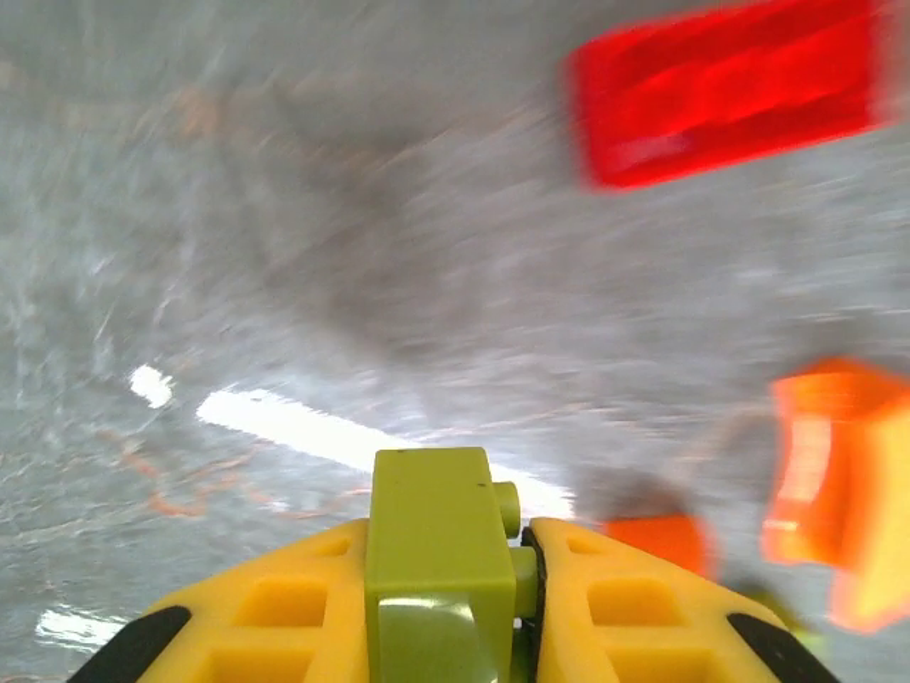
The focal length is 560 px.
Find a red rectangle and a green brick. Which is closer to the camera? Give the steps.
Red rectangle: at (693, 93), depth ~ 11.8 cm
Green brick: at (441, 575), depth ~ 7.1 cm
Depths: 7.1 < 11.8
Closer: green brick
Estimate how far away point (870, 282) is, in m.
0.162
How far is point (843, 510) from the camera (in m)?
0.155
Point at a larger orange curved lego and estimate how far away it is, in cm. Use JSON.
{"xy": [839, 512], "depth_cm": 15.7}
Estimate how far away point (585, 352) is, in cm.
15.5
